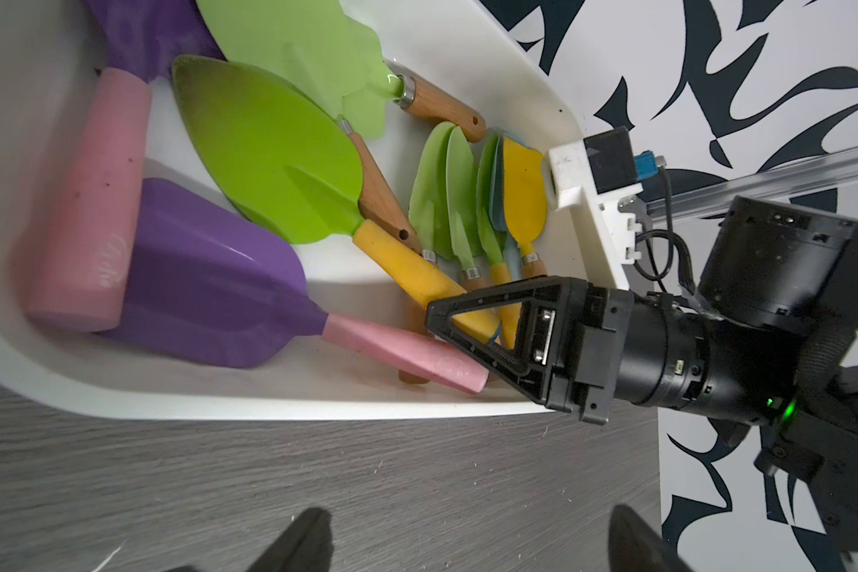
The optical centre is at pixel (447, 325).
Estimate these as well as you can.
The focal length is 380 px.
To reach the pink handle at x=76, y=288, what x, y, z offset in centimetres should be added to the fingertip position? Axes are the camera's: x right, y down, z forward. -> (-13.5, -6.0, 3.7)
